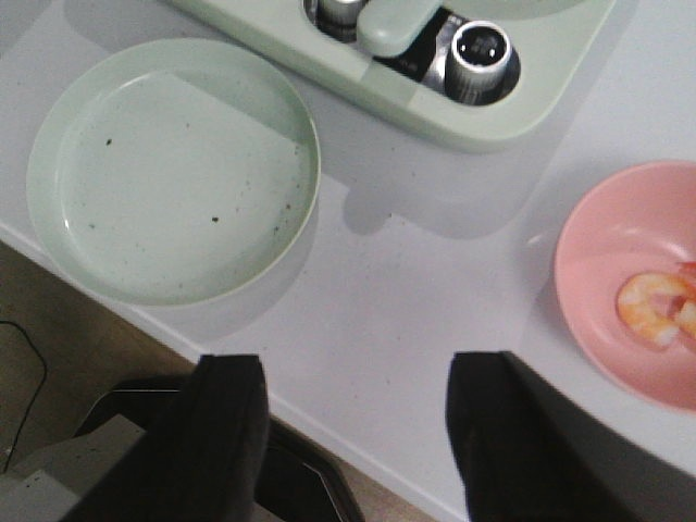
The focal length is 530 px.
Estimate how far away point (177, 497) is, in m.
0.07
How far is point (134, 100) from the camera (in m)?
0.36
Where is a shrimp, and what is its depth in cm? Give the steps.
Location: (656, 326)
Opposite edges: (656, 272), (656, 345)
Span in the image = 345 - 272 = 73 px
True span: about 4.3 cm
Distance = focal length * true span / span in the image = 530 * 4.3 / 73 = 31.2 cm
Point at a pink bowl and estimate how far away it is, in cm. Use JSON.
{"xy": [632, 225], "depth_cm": 31.9}
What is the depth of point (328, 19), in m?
0.31
